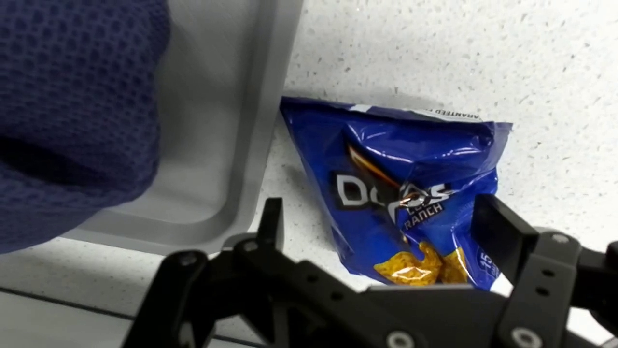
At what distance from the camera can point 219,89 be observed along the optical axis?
0.194 meters

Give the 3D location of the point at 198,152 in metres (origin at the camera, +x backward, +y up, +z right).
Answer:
(-0.218, 0.010, -0.071)

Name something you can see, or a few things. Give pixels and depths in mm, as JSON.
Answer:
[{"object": "crumpled blue chip bag", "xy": [386, 159], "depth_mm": 162}]

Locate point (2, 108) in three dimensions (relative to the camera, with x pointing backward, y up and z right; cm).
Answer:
(-13.1, 2.3, -11.5)

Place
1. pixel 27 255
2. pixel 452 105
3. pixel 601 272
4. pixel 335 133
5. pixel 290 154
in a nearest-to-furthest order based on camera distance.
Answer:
pixel 601 272 → pixel 335 133 → pixel 452 105 → pixel 290 154 → pixel 27 255

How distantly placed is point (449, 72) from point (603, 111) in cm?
9.5

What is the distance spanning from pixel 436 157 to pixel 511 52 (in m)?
0.075

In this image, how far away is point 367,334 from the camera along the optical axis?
7.0 cm

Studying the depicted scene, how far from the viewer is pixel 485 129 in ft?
0.507

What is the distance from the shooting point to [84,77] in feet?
0.407

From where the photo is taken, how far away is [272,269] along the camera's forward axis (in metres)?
0.096

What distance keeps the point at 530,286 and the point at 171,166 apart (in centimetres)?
20.2

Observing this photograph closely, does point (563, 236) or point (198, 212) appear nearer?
point (563, 236)

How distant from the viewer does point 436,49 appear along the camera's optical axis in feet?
0.597

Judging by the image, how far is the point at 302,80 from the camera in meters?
0.193

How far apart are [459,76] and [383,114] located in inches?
2.24

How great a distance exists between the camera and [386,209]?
0.179 metres

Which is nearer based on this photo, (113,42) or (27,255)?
(113,42)
